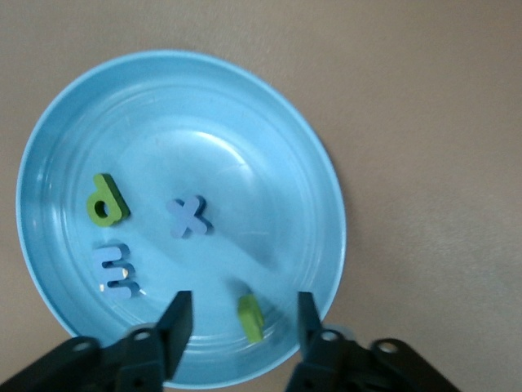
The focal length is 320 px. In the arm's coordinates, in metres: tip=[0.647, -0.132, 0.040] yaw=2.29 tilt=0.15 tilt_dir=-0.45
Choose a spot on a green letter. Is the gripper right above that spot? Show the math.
Green letter: at (251, 317)
Spot straight below the gripper: (255, 289)
Error right in the picture ≈ 0.000 m
Error up in the picture ≈ -0.011 m
Picture right, in the arm's axes = (cos(yaw), sin(yaw)) = (cos(2.29), sin(2.29)) = (-0.659, 0.752)
Picture up, in the arm's axes = (-sin(yaw), cos(yaw)) = (-0.752, -0.659)
Move = error right × picture right + error up × picture up = 0.000 × (-0.659, 0.752) + (-0.011) × (-0.752, -0.659) = (0.008, 0.007) m
Goal = tip + move = (0.647, -0.132) + (0.008, 0.007) = (0.655, -0.125) m
Length of the move = √(0.008² + 0.007²) = 0.011 m
Lined up (within 0.02 m)? 0.011 < 0.02, so yes
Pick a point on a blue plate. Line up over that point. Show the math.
Blue plate: at (268, 131)
Spot straight below the gripper: (255, 289)
Error right in the picture ≈ 0.012 m
Error up in the picture ≈ 0.097 m
Picture right, in the arm's axes = (cos(yaw), sin(yaw)) = (cos(2.29), sin(2.29)) = (-0.659, 0.752)
Picture up, in the arm's axes = (-sin(yaw), cos(yaw)) = (-0.752, -0.659)
Move = error right × picture right + error up × picture up = 0.012 × (-0.659, 0.752) + 0.097 × (-0.752, -0.659) = (-0.081, -0.055) m
Goal = tip + move = (0.647, -0.132) + (-0.081, -0.055) = (0.566, -0.187) m
Length of the move = √((-0.081)² + (-0.055)²) = 0.098 m
Already lined up (within 0.02 m)? 0.098 ≥ 0.02, so no
